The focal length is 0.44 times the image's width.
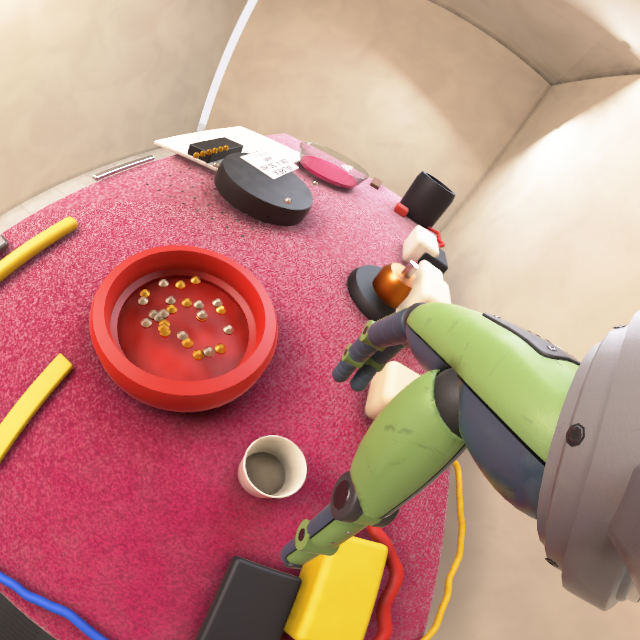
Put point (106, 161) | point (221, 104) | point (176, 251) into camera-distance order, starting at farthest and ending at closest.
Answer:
point (221, 104) → point (106, 161) → point (176, 251)

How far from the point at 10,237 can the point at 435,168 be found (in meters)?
2.881

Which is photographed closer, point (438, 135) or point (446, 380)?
point (446, 380)

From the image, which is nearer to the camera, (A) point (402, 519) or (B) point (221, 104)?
(A) point (402, 519)

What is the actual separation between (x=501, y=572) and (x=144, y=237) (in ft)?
3.984

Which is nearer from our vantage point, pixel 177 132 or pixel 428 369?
pixel 428 369

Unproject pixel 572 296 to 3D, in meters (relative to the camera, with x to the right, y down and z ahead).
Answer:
(0.950, -0.088, 0.771)

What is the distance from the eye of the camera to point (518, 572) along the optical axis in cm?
40.9

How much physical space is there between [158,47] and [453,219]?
3150mm

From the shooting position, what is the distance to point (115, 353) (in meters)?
0.262

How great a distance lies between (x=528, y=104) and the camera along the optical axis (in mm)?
1537

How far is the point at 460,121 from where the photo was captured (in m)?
1.902

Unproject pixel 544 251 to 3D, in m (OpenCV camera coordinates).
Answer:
(1.063, -0.324, 1.028)

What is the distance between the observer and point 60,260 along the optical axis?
13.29 inches

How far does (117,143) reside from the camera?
170.9cm

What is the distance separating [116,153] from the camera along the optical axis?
177.7 centimetres

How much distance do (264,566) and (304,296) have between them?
455mm

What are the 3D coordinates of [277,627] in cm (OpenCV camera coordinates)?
(-4.4, 31.7, 16.7)

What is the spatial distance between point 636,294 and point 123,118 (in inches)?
129.65

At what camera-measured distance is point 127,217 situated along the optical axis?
1.540ft

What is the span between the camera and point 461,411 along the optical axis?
6.5 cm

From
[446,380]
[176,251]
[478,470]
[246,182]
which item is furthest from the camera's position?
[478,470]

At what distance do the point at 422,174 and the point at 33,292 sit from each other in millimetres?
1404
